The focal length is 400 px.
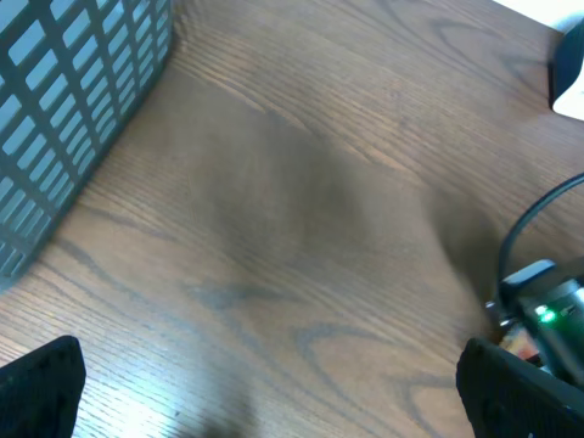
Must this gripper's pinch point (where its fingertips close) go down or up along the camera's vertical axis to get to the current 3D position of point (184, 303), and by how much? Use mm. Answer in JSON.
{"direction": "down", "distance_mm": 48}

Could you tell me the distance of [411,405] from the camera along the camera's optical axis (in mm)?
392

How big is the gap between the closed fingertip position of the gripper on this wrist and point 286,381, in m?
0.30

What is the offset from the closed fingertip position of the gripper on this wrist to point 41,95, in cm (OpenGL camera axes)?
(-14.8, 11.0, -13.9)

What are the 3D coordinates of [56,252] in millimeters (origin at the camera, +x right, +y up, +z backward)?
(-227, -32, -367)

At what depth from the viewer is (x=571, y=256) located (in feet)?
1.59

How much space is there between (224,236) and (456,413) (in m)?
0.29

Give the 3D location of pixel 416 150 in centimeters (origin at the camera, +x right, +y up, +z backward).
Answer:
(14.9, 8.3, -48.6)

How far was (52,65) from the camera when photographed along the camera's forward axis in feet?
0.75

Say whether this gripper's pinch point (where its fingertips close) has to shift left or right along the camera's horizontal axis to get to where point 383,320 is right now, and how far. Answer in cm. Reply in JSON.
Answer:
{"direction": "right", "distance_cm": 10.1}

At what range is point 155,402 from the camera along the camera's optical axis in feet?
1.14

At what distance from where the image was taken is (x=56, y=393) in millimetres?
85

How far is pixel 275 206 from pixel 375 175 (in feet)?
0.41

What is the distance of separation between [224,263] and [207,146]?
0.13 meters

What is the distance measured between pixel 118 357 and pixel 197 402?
0.273 feet

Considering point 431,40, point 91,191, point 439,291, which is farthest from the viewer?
point 431,40

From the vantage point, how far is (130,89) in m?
0.36

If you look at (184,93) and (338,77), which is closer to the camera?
(184,93)

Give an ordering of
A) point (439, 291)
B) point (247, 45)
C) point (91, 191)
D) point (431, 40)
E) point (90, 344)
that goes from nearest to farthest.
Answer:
point (90, 344) < point (91, 191) < point (439, 291) < point (247, 45) < point (431, 40)

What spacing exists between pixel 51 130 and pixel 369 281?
0.32 metres

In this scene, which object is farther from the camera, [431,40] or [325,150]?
[431,40]

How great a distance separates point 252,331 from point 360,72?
34.3 cm

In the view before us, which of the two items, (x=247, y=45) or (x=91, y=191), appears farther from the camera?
(x=247, y=45)

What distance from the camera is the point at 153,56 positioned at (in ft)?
1.25

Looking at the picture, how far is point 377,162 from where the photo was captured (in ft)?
1.54

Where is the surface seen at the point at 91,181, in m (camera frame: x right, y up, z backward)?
(-0.206, 0.038, -0.393)

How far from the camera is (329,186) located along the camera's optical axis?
447 mm
